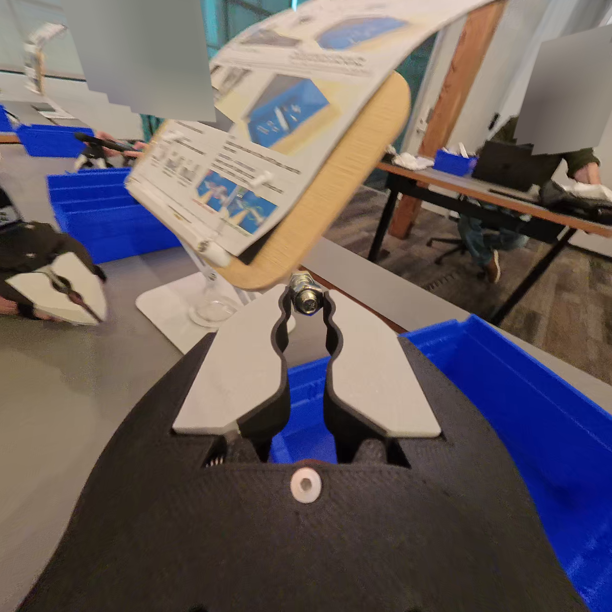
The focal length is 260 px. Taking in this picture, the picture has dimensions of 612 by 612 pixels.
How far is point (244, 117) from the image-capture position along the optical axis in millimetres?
291

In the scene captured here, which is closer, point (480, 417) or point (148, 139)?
point (480, 417)

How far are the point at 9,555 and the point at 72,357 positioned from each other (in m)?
0.194

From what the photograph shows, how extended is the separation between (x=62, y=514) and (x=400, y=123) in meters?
0.429

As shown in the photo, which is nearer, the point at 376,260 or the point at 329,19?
the point at 329,19

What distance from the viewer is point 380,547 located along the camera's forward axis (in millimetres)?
43

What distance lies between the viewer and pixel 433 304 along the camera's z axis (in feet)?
1.727

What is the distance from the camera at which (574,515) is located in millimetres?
254

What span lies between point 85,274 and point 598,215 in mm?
1738

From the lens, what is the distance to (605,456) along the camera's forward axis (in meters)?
0.247

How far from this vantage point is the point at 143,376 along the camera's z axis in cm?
31.9

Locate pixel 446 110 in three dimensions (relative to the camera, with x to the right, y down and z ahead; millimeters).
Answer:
(1151, -1606, 2106)

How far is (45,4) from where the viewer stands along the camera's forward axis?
122.11 inches

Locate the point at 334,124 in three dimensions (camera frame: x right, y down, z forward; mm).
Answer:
(26, -162, 230)

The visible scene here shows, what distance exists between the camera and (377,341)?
0.092 metres

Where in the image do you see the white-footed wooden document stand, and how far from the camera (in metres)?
[347,185], 0.212 metres

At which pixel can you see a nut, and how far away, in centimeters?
[305, 295], 13.2 centimeters

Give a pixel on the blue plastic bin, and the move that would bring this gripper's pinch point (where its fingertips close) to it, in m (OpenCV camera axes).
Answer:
(516, 381), offset (0.246, 0.096, 0.156)

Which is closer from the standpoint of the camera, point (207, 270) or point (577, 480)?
point (577, 480)

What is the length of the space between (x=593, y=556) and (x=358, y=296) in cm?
39.6
